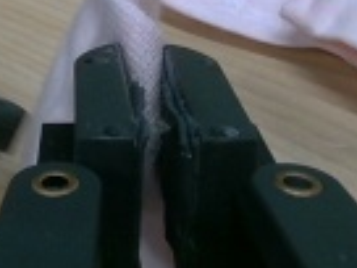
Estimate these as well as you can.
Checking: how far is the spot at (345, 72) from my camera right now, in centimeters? 23.3 centimeters
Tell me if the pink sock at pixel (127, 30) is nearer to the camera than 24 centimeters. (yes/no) Yes
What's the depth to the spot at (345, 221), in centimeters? 6.6 centimeters
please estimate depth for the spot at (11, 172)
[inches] 8.9 inches
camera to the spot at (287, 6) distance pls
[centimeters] 22.7 centimeters
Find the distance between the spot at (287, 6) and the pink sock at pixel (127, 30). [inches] 5.6 inches
